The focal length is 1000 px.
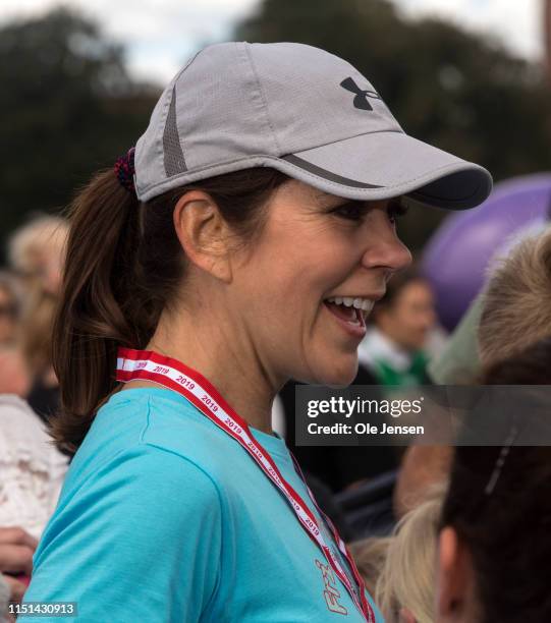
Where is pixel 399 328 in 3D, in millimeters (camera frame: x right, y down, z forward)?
(844, 114, 6793)

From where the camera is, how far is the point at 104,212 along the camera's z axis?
6.00ft

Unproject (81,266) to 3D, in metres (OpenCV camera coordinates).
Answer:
(-0.36, -0.08, 1.84)

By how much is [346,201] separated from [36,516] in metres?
0.90

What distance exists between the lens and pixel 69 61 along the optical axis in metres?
39.9

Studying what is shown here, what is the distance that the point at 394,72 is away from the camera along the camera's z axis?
39812 mm

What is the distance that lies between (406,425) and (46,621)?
80cm

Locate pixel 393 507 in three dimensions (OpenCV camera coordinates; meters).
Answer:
(0.34, 0.56, 2.87)

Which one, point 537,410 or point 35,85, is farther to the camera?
point 35,85

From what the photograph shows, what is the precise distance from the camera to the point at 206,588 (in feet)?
4.46

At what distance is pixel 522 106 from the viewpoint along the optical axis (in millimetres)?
39750

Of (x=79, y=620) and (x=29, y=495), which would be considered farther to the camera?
(x=29, y=495)

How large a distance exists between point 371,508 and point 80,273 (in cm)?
138

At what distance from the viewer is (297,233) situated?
62.7 inches

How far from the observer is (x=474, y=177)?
176 centimetres

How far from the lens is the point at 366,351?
5.48 m

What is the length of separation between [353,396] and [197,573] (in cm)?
63

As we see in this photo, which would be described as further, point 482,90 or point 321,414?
point 482,90

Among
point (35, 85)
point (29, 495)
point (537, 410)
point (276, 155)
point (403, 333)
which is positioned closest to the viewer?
point (537, 410)

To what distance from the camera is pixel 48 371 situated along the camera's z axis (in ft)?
14.2

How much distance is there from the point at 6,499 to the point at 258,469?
2.20ft

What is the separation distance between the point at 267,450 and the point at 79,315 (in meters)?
0.44

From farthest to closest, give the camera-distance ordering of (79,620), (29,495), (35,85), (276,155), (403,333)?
(35,85) → (403,333) → (29,495) → (276,155) → (79,620)
